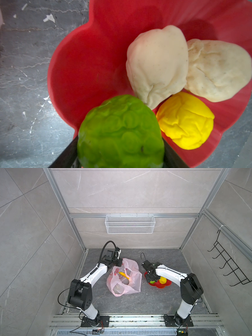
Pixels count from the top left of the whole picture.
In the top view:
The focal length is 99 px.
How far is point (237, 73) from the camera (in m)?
0.102
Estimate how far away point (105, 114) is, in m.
0.079
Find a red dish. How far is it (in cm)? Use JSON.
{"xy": [70, 70], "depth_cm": 8.7}
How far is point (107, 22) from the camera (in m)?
0.088
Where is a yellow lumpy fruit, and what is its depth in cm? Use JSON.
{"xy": [185, 120], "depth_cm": 12.0}
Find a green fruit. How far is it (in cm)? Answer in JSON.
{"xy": [120, 131], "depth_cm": 7.0}
